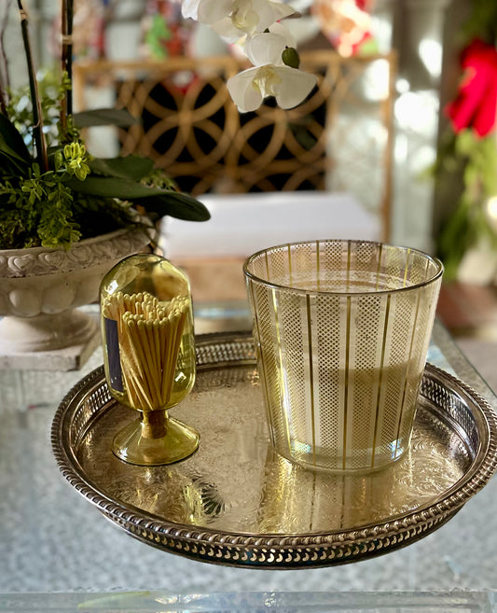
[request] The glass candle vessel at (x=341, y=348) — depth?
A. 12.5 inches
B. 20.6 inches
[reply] B
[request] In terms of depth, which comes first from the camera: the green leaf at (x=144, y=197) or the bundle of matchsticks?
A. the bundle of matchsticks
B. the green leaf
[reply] A
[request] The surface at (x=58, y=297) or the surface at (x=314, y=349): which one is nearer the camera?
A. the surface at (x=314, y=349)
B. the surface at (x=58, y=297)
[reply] A
